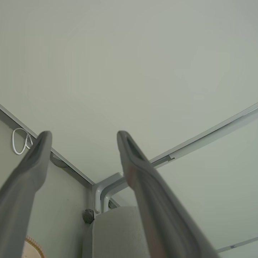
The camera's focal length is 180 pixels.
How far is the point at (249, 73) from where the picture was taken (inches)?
29.2 in.
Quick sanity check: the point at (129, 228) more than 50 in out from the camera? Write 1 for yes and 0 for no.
0
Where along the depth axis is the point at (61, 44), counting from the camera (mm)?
561 mm.
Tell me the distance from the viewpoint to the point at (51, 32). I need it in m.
0.537 m.
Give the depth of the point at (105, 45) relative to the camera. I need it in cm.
59.4 cm.
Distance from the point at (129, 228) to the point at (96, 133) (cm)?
39.0 cm.
